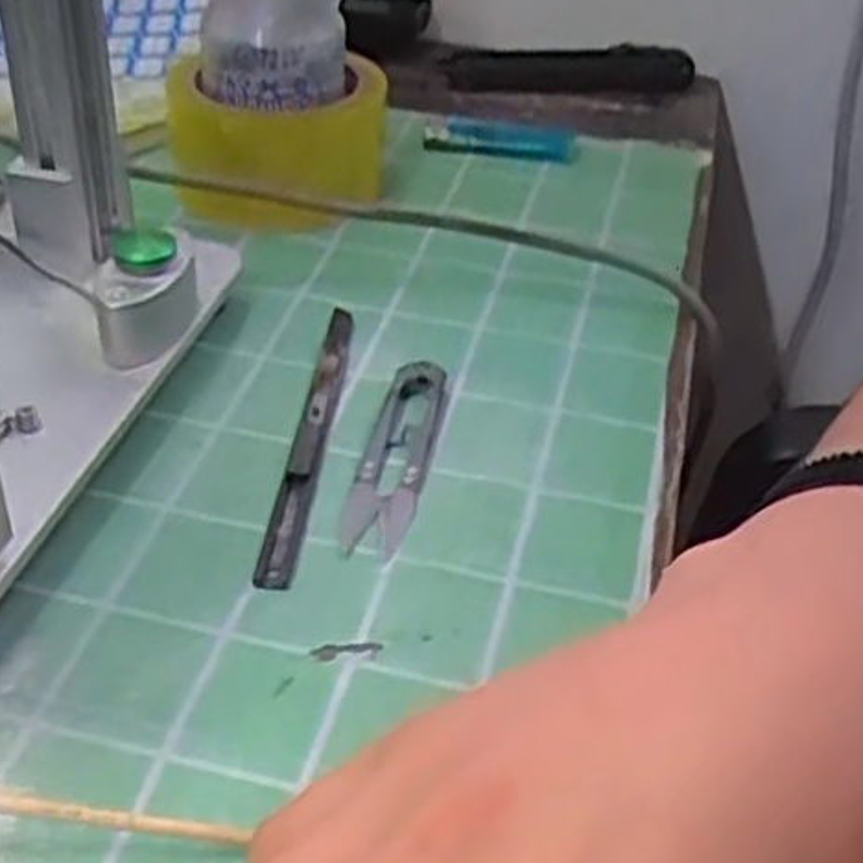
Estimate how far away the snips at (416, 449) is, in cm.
41.3
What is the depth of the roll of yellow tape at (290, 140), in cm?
53.2
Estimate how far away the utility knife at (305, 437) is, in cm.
42.5
